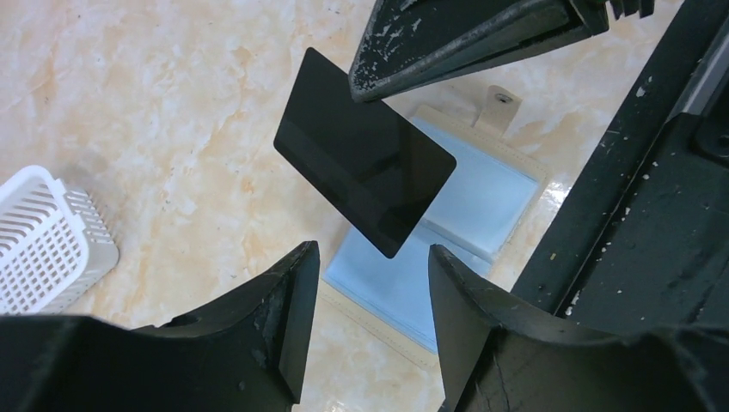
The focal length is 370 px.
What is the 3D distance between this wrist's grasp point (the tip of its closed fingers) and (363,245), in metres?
0.114

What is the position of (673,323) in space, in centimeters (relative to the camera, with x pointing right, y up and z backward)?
(18.5, -7.2, -22.5)

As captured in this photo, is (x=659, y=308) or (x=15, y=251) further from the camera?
(x=15, y=251)

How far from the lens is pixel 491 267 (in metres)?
0.249

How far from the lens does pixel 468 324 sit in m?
0.084

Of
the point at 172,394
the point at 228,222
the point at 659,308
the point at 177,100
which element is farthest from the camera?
the point at 177,100

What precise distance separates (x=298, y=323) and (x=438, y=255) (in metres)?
0.051

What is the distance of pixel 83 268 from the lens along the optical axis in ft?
0.880

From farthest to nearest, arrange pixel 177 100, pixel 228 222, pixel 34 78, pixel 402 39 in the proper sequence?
pixel 34 78, pixel 177 100, pixel 228 222, pixel 402 39

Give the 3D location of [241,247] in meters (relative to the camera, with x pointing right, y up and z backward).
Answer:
(-0.101, -0.032, -0.290)

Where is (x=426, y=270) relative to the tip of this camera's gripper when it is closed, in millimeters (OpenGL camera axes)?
(38, -24, -102)

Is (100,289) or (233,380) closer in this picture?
(233,380)

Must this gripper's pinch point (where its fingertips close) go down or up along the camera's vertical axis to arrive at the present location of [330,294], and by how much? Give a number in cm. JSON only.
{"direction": "down", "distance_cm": 4.5}

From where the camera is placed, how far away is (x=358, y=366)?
26.1cm

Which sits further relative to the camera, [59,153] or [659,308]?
[59,153]

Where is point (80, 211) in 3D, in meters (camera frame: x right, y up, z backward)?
(-0.228, -0.004, -0.288)

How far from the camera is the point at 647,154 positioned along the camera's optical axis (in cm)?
24.7

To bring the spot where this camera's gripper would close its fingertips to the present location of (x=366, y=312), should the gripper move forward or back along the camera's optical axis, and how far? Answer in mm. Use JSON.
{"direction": "forward", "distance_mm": 113}

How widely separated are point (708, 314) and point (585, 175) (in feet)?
0.353

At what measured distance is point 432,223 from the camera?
0.255 m

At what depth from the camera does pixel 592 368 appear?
4.2cm

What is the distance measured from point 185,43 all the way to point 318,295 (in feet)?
0.823

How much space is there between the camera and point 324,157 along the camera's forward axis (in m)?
0.163

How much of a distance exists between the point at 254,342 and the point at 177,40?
345 millimetres

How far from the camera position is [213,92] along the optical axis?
314 mm

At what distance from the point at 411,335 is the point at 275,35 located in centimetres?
26.0

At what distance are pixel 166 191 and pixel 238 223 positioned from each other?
0.074 metres
